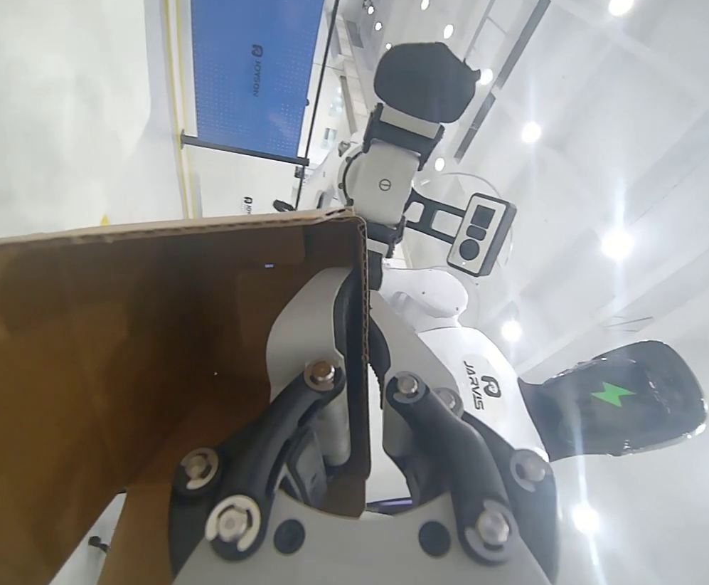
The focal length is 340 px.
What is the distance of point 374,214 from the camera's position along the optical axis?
0.258 m

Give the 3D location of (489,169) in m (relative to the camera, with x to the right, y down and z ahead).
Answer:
(2.196, -1.995, 5.445)

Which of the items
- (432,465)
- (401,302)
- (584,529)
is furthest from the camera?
(584,529)

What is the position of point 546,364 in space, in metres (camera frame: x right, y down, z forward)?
(2.630, 0.987, 4.519)

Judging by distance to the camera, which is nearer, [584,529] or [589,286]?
[584,529]

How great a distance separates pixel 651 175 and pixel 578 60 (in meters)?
1.747

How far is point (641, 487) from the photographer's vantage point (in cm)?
314.9

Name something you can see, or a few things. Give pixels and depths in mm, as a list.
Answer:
- blue panel [250, 71]: 2722 mm

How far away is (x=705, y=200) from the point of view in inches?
129.87

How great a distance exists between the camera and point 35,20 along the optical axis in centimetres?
24.4

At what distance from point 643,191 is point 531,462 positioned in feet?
17.120

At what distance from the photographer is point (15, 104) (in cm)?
24.1

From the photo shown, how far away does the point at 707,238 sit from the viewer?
3311 millimetres

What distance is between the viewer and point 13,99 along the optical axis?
0.783 ft

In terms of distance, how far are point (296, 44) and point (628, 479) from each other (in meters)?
5.116

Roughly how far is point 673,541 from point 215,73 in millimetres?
5795

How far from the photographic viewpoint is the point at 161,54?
2334 mm

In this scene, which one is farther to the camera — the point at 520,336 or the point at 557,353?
the point at 520,336
